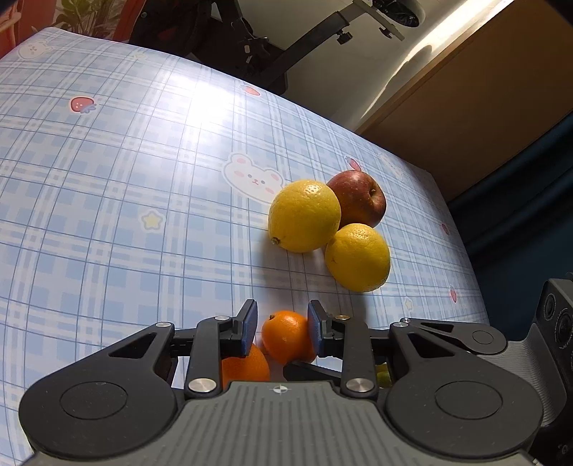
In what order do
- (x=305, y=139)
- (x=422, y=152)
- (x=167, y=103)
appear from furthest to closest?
(x=422, y=152) → (x=305, y=139) → (x=167, y=103)

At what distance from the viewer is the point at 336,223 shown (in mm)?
212

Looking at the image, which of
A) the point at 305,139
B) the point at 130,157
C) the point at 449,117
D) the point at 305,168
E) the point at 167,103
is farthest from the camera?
the point at 449,117

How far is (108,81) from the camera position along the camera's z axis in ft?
0.66

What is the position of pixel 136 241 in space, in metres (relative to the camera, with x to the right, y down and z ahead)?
(-0.096, -0.001, 0.161)

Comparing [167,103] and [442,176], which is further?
[442,176]

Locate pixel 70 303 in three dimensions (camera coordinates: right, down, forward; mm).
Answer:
(-124, 36, 120)

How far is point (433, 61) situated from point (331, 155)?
403 millimetres

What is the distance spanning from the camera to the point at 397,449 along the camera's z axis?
0.04m

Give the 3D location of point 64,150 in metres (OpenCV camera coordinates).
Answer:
(-0.170, -0.073, 0.150)

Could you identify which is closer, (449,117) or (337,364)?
(337,364)

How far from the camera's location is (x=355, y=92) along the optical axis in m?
1.06

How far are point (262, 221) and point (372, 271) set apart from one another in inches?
4.01

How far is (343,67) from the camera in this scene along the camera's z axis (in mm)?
977

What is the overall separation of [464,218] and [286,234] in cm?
66.7

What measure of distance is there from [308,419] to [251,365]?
0.298ft

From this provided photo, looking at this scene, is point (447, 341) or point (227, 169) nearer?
point (447, 341)

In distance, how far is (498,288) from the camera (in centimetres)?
47.4

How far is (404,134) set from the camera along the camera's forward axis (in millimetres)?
559

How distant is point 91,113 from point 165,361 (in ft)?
0.75

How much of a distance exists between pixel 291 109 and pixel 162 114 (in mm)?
203

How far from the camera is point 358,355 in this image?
0.07m

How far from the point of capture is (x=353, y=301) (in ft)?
0.80
